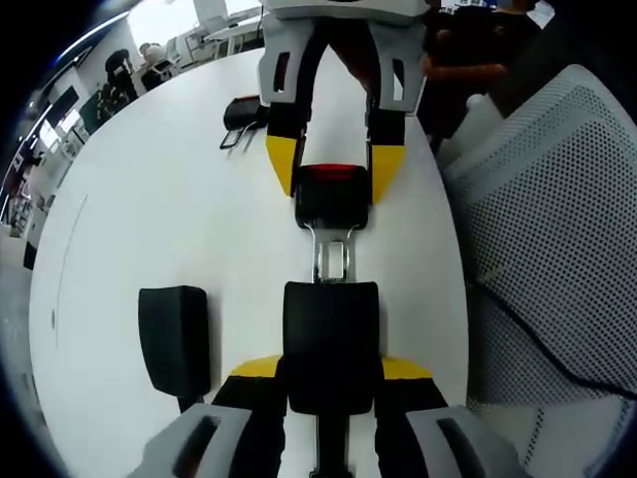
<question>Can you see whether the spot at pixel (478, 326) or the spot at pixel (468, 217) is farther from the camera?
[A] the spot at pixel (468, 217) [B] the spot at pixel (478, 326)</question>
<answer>[A]</answer>
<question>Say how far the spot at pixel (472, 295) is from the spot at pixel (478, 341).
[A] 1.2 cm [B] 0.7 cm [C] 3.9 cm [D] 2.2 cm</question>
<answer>[C]</answer>
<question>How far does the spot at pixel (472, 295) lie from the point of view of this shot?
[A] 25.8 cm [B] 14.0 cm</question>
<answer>[B]</answer>
